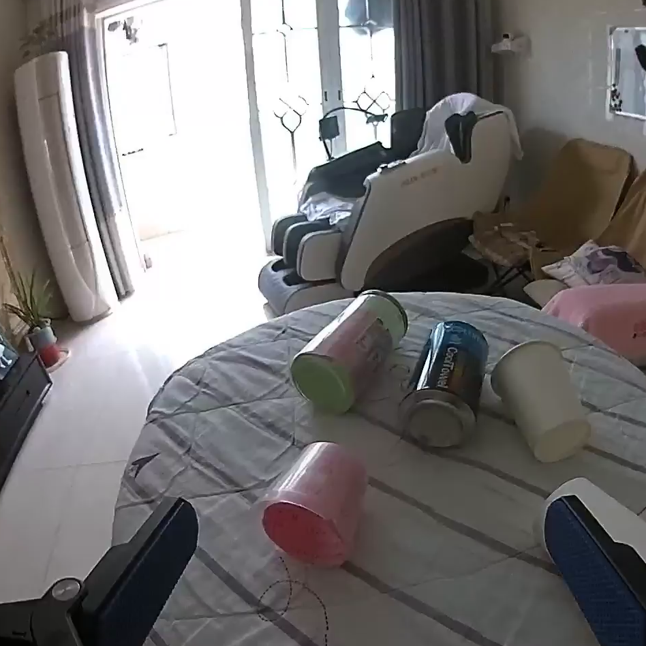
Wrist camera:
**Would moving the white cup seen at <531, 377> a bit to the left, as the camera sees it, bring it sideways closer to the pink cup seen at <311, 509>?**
Yes

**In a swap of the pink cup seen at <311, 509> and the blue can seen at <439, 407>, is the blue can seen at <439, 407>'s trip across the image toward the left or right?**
Left

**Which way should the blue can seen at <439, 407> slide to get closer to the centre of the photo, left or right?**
Left

